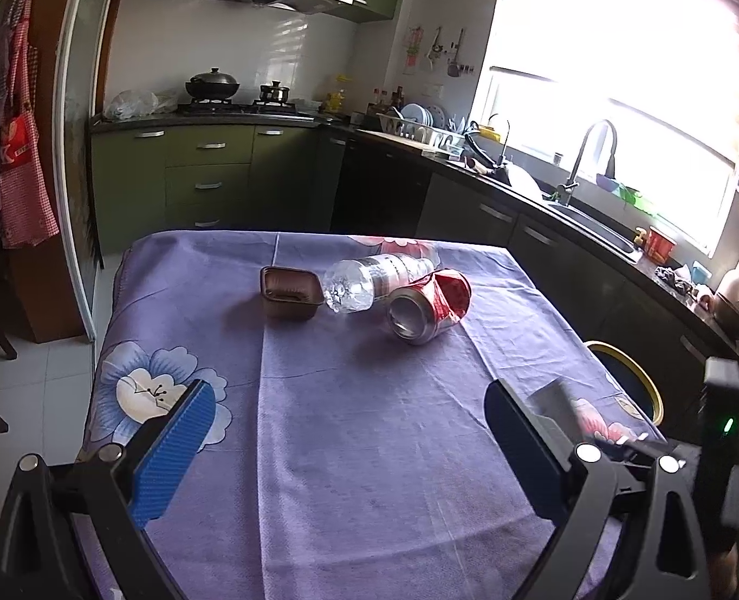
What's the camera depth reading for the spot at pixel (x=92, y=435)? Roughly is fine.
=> I'd estimate 178 millimeters.
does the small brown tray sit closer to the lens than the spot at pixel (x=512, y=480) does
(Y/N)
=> N
